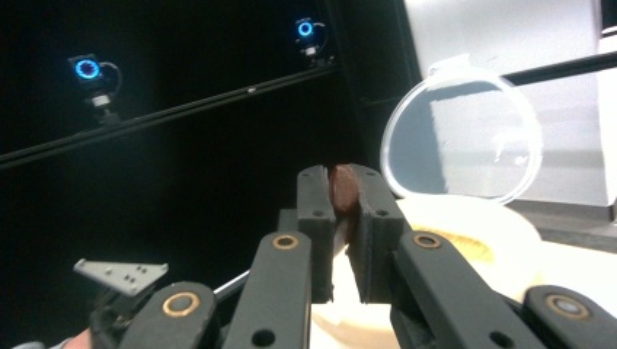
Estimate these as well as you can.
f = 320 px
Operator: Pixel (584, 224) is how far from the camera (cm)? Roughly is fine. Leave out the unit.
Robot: 153
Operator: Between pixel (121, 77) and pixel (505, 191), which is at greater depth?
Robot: pixel (121, 77)
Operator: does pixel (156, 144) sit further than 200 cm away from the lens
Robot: No.
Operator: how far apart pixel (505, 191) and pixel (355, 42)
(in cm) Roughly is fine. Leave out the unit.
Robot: 142
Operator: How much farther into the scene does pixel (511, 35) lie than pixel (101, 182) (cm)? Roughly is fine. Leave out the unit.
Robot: 44
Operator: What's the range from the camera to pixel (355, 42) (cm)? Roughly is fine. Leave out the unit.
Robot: 153
